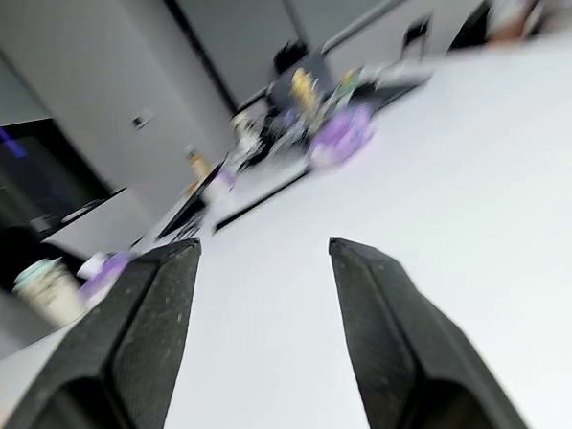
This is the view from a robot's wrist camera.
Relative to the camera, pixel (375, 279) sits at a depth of 7.0 centimeters.
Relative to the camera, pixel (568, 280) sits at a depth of 18.1 centimeters.
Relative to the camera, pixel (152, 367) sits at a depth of 6.3 centimeters.
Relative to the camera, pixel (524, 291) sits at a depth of 19.0 centimeters.
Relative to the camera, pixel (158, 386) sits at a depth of 6.6 centimeters.
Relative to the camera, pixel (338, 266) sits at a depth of 9.4 centimeters.
